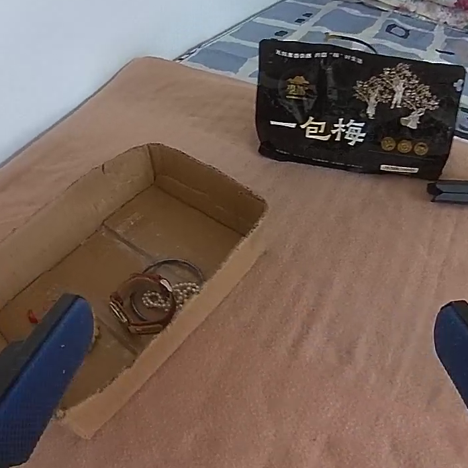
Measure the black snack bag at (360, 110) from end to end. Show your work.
Physical size: about 23.4 cm
Edges: (257, 95), (455, 124)
Size in pixels = sqrt((455 - 257)^2 + (124 - 95)^2) = 200 px
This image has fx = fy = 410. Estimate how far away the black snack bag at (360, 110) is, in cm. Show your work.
Depth = focal length * physical size / size in pixels = 410 * 23.4 / 200 = 48.0 cm
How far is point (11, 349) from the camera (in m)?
0.077
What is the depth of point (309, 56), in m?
0.445
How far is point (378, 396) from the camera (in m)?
0.290
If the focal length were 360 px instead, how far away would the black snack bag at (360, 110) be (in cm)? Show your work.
Depth = focal length * physical size / size in pixels = 360 * 23.4 / 200 = 42.1 cm
